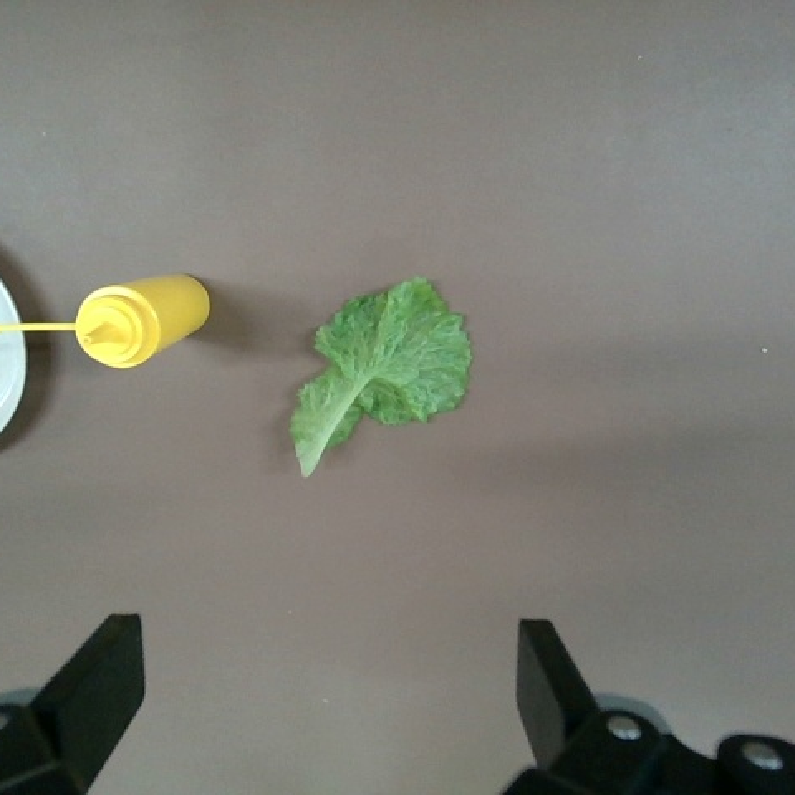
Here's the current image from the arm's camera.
**Is the arm lined up on the leaf, give or take 30 millimetres? Return a boolean.**
false

**How far ahead, along the approach direction, is the leaf from the gripper fingers? Roughly is fine. Tell me briefly.**
342 millimetres or so.

